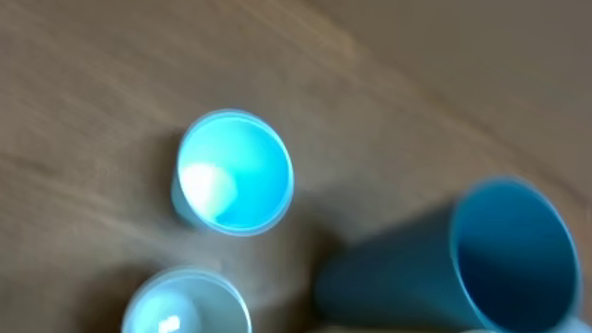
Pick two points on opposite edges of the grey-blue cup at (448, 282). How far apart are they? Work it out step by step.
Physical span ≈ 7.1 cm
Edges: (445, 329), (454, 201)
Span in pixels = √((454 - 445)² + (329 - 201)²) = 128 px
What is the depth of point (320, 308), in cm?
38.1
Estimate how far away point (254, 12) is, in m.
0.410
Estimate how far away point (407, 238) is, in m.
0.276
